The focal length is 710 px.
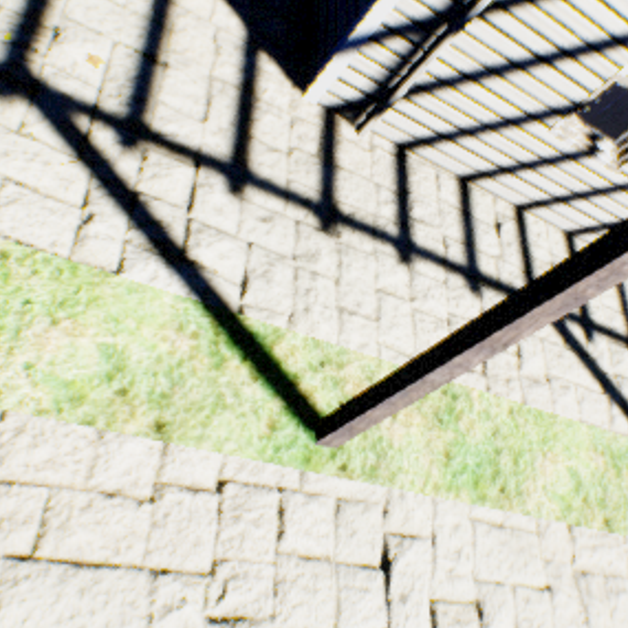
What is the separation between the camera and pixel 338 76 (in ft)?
20.0

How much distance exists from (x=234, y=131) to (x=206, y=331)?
1838 millimetres

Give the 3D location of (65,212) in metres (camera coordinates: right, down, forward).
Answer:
(-1.50, -0.63, 4.58)

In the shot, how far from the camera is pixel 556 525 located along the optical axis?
18.3 ft

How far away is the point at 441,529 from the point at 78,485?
2480 millimetres

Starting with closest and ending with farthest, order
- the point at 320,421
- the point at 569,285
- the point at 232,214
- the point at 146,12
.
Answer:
the point at 569,285
the point at 320,421
the point at 232,214
the point at 146,12

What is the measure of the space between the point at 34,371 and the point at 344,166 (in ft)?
10.6

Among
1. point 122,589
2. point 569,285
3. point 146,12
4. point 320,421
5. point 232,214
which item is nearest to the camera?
point 569,285

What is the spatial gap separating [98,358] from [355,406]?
155cm

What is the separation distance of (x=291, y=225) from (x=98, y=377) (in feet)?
6.57

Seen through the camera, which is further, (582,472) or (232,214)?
(582,472)

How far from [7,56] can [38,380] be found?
2277 mm

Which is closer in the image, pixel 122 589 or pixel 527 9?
pixel 122 589

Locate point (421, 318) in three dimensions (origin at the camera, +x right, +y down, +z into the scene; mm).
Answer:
(939, 34, 5851)

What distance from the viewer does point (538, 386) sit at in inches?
246

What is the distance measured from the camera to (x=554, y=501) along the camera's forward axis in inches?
224

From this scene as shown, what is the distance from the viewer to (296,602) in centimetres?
419

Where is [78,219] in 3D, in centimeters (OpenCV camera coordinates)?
(-143, -59, 461)

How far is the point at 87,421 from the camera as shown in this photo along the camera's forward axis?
160 inches

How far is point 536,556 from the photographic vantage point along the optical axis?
17.4 ft

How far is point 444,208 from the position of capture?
6714 millimetres

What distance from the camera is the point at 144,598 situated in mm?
3798

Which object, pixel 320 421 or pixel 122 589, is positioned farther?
pixel 320 421
